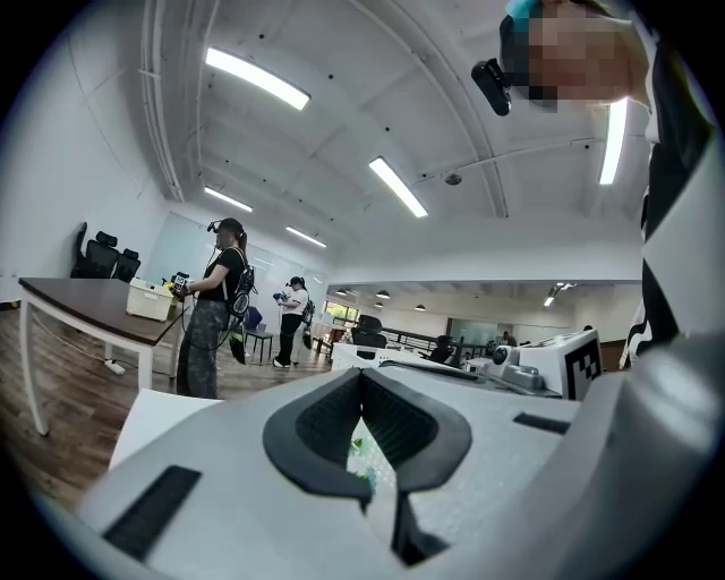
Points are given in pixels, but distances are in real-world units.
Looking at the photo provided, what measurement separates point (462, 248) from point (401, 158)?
208.6cm

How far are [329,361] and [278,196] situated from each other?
14.306ft

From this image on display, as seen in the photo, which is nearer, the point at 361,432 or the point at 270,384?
the point at 361,432

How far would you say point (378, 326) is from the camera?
1.886m

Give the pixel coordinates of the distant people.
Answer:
[214,306]

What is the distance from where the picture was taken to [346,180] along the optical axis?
3284 millimetres

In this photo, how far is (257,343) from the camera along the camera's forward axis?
3301mm

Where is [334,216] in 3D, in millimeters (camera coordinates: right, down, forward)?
(-748, -1997, 4771)

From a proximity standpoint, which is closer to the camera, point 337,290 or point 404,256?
point 404,256

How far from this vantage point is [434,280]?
3431mm

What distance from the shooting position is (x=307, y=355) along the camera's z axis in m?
3.770

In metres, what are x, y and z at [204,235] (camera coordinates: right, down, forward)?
(-4.262, -1.367, 3.602)

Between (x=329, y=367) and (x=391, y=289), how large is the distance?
3.506 meters

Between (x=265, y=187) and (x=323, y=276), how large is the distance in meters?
3.410

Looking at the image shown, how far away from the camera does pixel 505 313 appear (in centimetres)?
394.5

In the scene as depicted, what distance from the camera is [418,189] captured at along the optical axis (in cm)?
295.6

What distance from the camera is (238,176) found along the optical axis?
3.238m

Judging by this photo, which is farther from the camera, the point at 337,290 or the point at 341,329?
the point at 337,290
